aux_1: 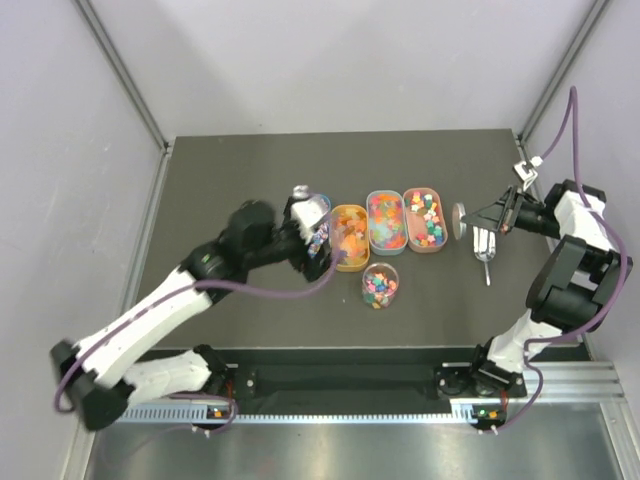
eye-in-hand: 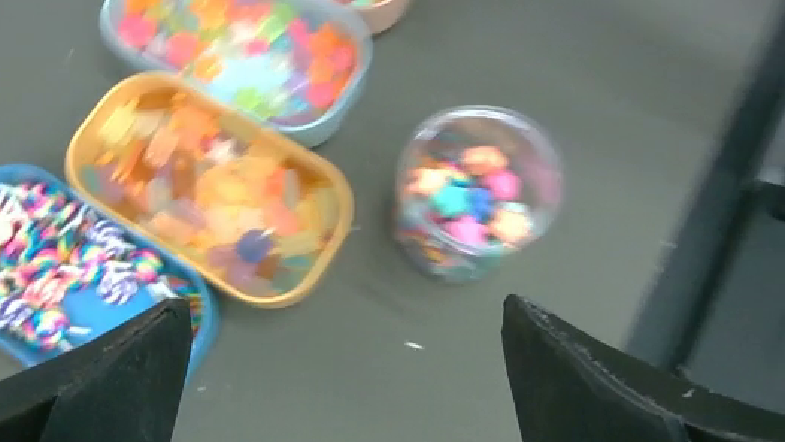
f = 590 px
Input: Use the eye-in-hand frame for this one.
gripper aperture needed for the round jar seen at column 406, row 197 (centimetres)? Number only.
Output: 11.4
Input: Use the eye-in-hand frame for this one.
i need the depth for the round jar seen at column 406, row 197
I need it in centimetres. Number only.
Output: 35.9
